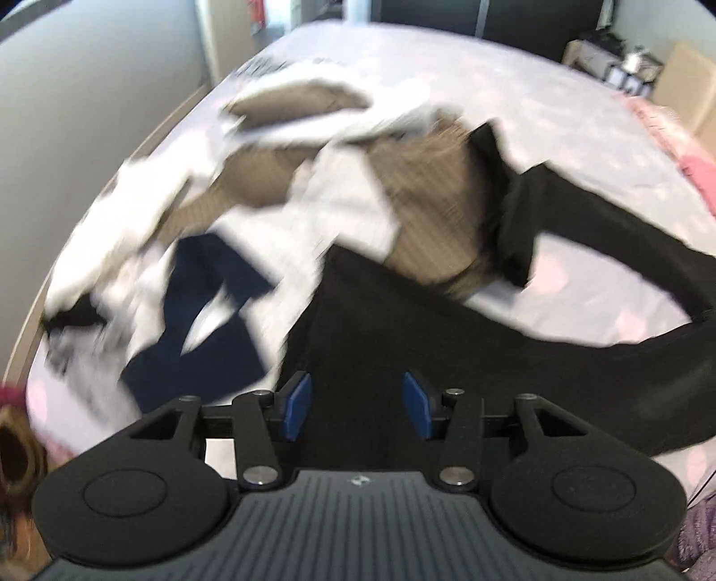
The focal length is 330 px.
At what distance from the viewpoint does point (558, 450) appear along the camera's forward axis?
61 mm

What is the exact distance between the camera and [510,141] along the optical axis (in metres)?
0.56

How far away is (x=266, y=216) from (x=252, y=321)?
0.14 metres

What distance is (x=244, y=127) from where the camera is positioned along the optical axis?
0.38 metres

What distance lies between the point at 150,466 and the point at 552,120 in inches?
37.13

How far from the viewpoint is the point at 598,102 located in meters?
0.86

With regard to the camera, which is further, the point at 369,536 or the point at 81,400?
the point at 81,400

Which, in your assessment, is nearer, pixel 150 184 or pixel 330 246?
pixel 330 246

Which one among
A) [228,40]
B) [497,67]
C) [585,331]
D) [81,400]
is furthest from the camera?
[228,40]

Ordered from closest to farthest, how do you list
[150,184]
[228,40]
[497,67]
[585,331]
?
1. [585,331]
2. [150,184]
3. [497,67]
4. [228,40]

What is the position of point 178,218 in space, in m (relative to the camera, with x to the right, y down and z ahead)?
(-0.251, -0.113, 0.406)

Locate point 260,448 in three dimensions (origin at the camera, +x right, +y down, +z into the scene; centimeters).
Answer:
(-2.3, 3.5, 7.0)

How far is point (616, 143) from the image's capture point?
0.66 meters

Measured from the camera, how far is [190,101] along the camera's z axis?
4.936ft

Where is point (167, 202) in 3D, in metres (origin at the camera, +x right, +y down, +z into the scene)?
(-0.275, -0.138, 0.408)

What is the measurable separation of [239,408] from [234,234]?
22.4 cm

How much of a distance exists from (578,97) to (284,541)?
4.423ft

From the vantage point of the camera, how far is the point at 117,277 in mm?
348

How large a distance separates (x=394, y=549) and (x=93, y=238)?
0.50 meters

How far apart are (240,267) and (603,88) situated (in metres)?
1.76

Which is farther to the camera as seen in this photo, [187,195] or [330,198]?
[187,195]

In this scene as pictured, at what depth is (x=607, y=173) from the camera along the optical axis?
54.8 centimetres

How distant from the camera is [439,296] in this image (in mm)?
306
